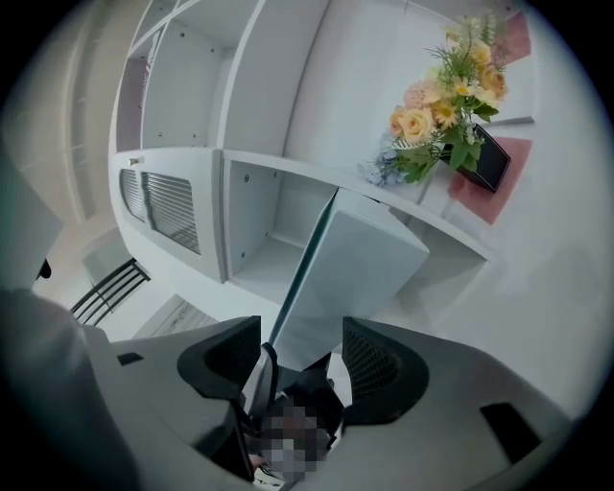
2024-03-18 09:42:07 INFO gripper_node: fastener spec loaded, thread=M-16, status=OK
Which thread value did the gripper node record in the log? The log recorded the thread as M-16.
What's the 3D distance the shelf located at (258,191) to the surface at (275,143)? 15.1 cm
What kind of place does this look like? It looks like an indoor room with a piece of shelved furniture in it.
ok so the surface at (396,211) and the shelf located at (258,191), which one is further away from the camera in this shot the surface at (396,211)
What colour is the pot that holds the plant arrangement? Black
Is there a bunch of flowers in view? Yes, there is a bunch of flowers in a dark pot.
